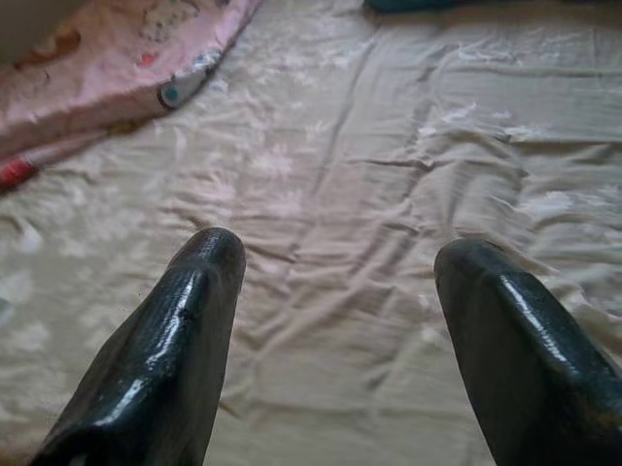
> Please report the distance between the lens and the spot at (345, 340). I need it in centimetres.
Approx. 44.5 cm.
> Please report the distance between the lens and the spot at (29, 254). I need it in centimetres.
Approx. 60.5 cm.
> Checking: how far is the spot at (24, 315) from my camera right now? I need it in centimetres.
Approx. 53.6 cm.
